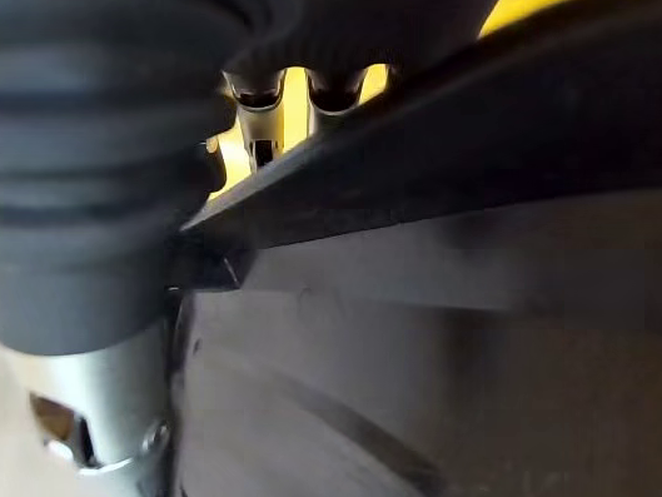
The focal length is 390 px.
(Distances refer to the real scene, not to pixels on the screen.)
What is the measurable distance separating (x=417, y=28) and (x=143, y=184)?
64mm

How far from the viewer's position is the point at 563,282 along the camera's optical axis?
0.094 metres

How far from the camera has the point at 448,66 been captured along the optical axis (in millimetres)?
81

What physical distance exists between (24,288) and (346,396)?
9.2cm

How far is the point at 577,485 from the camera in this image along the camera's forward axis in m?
0.087

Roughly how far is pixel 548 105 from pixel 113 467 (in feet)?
0.526

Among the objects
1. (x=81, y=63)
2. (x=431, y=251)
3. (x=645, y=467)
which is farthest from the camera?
(x=431, y=251)

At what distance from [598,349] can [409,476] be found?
0.059m

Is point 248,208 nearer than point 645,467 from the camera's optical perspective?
No

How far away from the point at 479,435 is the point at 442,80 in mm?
83

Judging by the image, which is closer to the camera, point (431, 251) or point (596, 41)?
point (596, 41)

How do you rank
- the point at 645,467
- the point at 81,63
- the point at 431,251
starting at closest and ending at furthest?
the point at 81,63, the point at 645,467, the point at 431,251

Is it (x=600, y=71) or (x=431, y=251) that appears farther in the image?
(x=431, y=251)

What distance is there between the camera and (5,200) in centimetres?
6.7

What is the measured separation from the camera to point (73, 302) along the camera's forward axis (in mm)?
86

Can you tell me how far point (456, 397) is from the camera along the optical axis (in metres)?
0.105

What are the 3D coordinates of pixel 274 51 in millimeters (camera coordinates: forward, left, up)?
(80, 12, 40)

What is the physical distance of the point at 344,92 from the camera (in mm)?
112

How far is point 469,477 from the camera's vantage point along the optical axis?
100 mm

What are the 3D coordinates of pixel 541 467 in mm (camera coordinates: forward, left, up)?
(91, -46, -49)

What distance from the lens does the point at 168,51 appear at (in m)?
0.062

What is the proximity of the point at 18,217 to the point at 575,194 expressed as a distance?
11.8 centimetres

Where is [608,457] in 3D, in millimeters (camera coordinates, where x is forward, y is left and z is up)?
(84, -56, -42)
